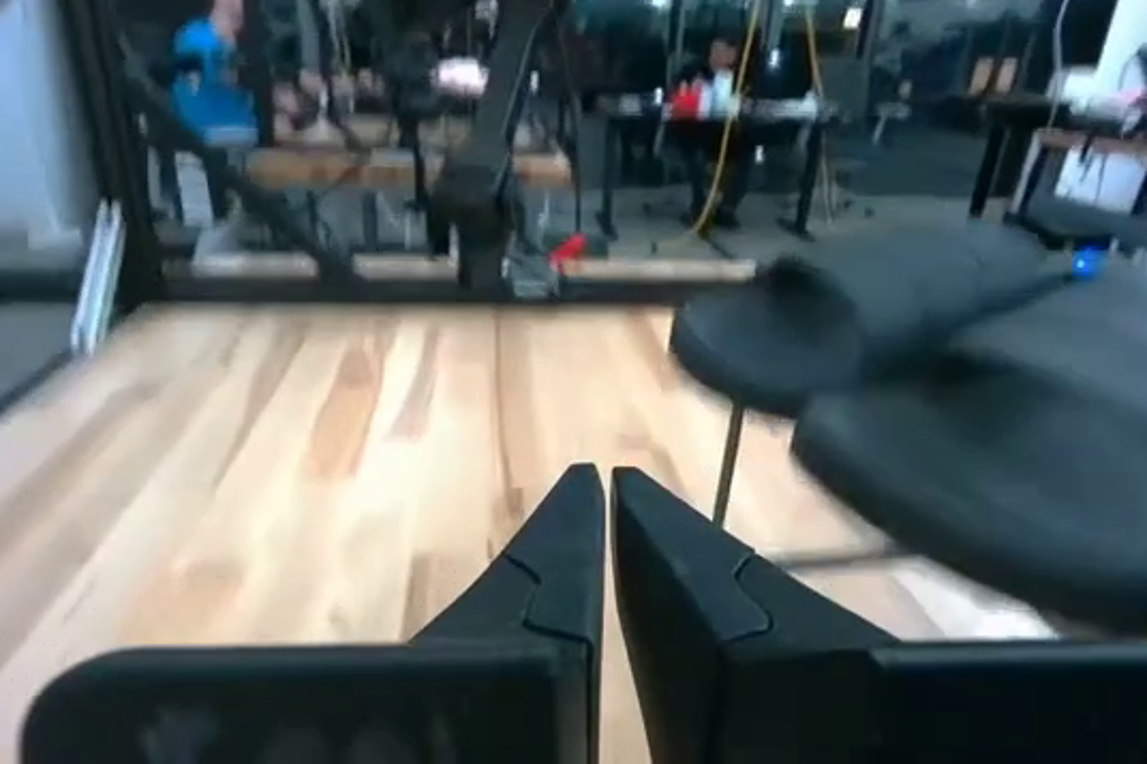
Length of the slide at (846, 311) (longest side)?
0.128m
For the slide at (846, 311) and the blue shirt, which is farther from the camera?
the blue shirt
